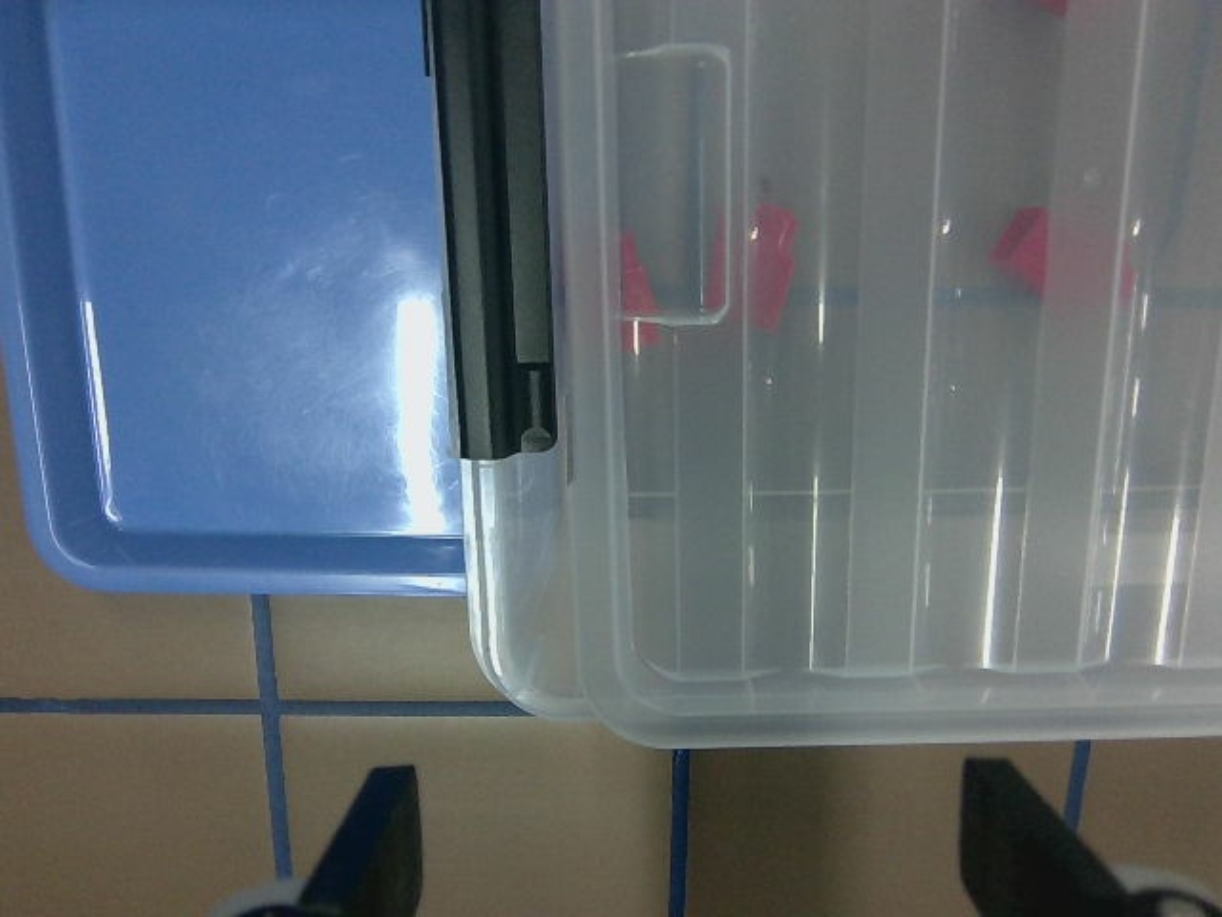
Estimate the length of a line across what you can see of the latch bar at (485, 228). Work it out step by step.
Actual size ≈ 3.2 cm
Edge pixels: (446, 231), (547, 225)
Apparent size = √((547 − 446)² + (231 − 225)²) = 101 px
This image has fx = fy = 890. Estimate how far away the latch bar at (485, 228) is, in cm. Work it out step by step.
Distance = focal length × actual size / apparent size = 890 × 3.2 / 101 = 28.2 cm
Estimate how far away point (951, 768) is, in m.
0.519
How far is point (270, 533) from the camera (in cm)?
47.8
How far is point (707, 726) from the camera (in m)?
0.298
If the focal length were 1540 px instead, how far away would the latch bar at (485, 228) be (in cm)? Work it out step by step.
Distance = focal length × actual size / apparent size = 1540 × 3.2 / 101 = 48.8 cm
